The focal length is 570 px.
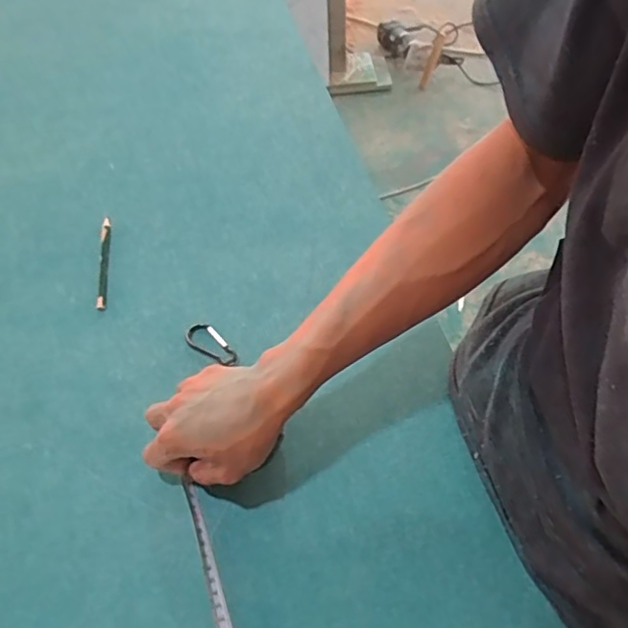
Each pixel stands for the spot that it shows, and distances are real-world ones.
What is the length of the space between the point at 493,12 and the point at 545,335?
0.706 feet

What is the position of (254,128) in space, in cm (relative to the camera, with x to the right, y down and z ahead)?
(-6.9, -21.8, 66.9)

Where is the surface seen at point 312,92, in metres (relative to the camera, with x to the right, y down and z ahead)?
(-0.002, -0.273, 0.703)

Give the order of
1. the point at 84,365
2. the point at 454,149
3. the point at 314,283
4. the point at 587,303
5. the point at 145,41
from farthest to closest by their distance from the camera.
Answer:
the point at 454,149 → the point at 145,41 → the point at 314,283 → the point at 84,365 → the point at 587,303

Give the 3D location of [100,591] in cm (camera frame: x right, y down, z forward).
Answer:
(-17.2, 22.3, 45.9)

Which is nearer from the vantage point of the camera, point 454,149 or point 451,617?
point 451,617

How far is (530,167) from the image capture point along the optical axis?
383 mm

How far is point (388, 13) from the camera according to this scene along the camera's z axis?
1998mm

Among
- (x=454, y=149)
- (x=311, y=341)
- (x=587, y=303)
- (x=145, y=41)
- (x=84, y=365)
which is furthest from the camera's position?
(x=454, y=149)

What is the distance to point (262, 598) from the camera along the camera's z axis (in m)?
0.468

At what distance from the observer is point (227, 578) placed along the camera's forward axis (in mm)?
470

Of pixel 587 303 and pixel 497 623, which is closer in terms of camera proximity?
pixel 587 303

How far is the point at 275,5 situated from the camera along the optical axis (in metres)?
0.762

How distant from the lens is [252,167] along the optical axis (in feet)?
2.120

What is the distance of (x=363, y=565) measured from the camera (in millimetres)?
487

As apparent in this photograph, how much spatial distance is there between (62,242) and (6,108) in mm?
202

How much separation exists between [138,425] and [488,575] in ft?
1.098

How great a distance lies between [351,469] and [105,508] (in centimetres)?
21.6

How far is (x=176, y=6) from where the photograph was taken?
736mm

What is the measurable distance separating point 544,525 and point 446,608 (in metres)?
0.112

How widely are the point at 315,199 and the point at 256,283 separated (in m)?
0.127

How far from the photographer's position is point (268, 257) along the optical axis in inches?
23.74

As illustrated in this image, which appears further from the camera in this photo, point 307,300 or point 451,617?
point 307,300
